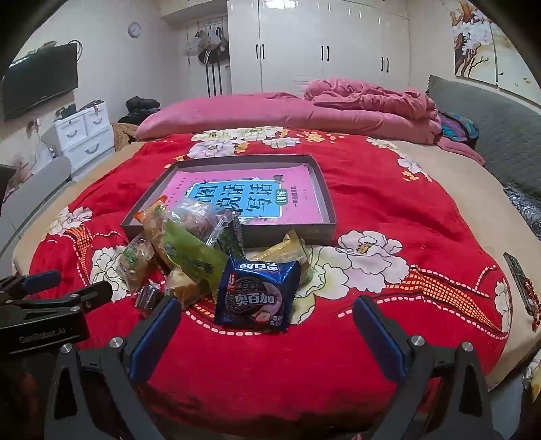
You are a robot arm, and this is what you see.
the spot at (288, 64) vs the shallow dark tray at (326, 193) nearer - the shallow dark tray at (326, 193)
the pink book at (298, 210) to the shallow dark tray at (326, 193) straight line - 5.1 centimetres
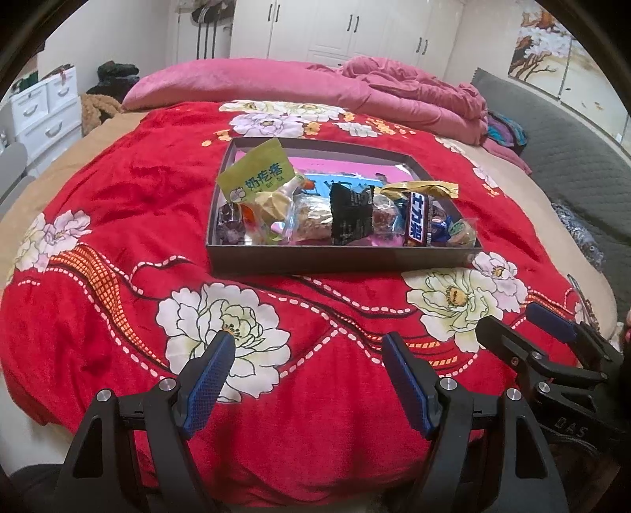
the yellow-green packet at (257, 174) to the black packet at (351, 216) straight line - 9.4 centimetres
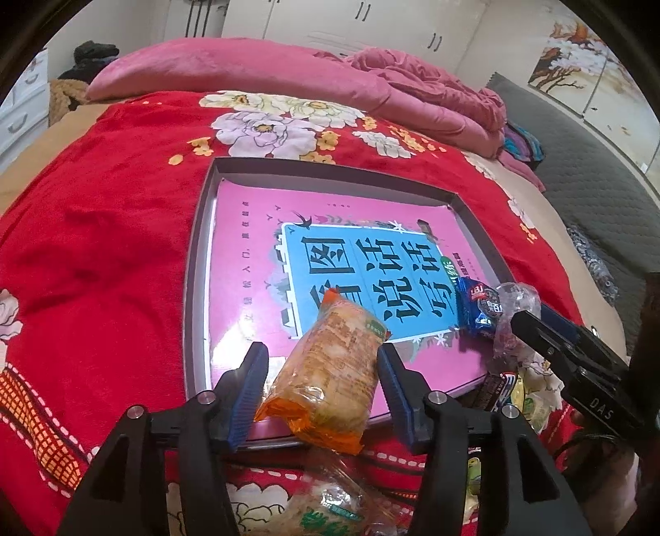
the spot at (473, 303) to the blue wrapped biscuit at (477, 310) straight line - 1.0 centimetres
